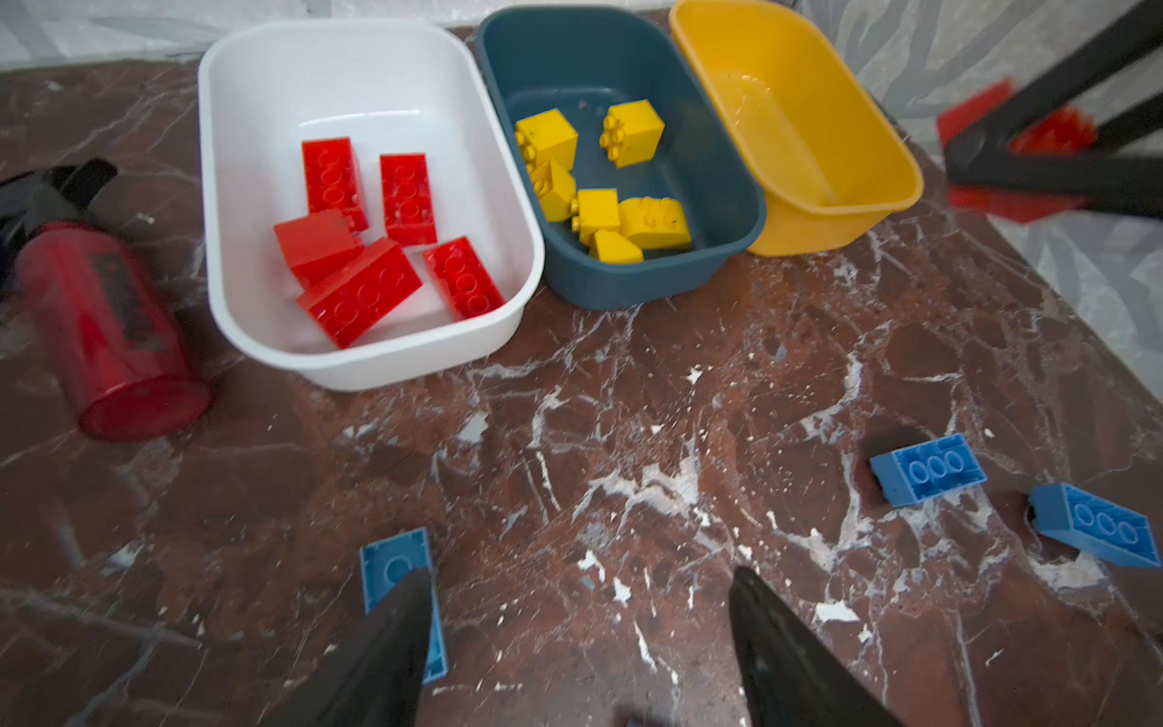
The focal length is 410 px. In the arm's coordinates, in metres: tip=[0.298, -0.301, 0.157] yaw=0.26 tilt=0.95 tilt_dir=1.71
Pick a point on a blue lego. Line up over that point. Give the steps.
Blue lego: pixel (392, 561)
Spot straight below the gripper: (527, 592)
Gap right in the picture ≈ -0.070 m
Gap up in the picture ≈ 0.013 m
Picture right, in the arm's axes = (cos(yaw), sin(yaw)) = (cos(0.26), sin(0.26)) = (0.966, 0.257)
Picture up, in the arm's axes = (-sin(yaw), cos(yaw)) = (-0.257, 0.966)
Move = gap right · picture right + gap up · picture up = -0.070 · (0.966, 0.257) + 0.013 · (-0.257, 0.966) = (-0.071, -0.005) m
New position = tip + move = (0.298, -0.301) + (-0.071, -0.005) = (0.227, -0.306) m
Length of the move = √((-0.071)² + (-0.005)²) = 0.071 m
Lined up before the move (within 0.02 m)? 0.071 ≥ 0.02, so no
